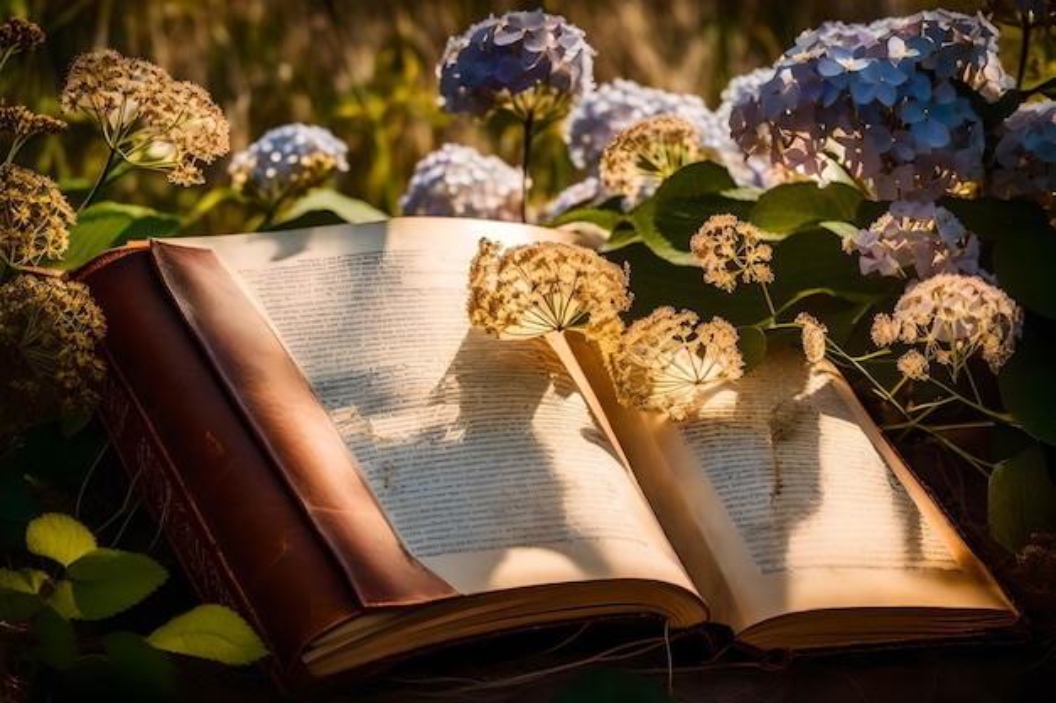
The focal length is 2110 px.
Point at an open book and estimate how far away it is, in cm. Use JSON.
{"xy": [486, 467], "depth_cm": 83.1}
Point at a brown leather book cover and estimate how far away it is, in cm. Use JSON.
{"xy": [242, 456], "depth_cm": 80.3}
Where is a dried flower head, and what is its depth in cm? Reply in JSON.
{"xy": [147, 113], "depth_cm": 91.7}
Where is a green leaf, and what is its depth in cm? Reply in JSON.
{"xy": [113, 230], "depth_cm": 101.7}
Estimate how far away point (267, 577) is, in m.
0.775
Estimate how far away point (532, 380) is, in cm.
88.5
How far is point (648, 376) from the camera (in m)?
0.880
